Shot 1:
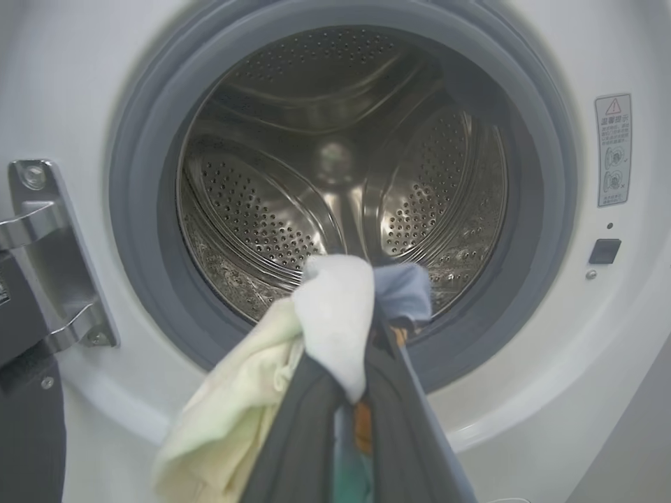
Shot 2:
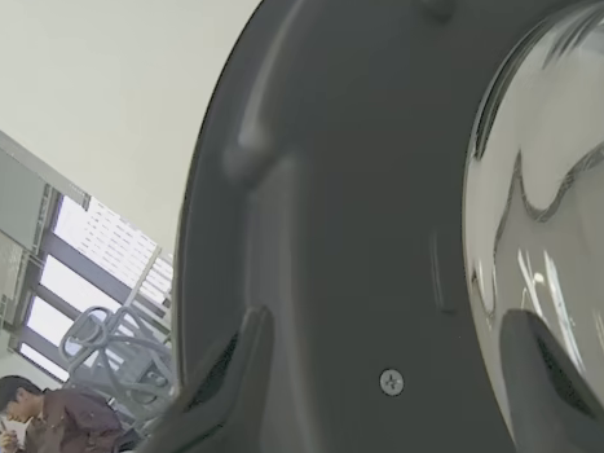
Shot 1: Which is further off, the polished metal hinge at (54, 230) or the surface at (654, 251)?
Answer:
The surface at (654, 251)
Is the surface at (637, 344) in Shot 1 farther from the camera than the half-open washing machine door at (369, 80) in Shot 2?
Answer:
Yes
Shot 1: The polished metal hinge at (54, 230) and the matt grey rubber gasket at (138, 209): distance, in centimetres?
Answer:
4.4 centimeters
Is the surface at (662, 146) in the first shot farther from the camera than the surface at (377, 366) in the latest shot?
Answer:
Yes
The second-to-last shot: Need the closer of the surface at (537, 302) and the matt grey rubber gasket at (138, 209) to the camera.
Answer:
The matt grey rubber gasket at (138, 209)
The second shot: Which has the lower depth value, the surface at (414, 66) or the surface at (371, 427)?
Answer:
The surface at (371, 427)
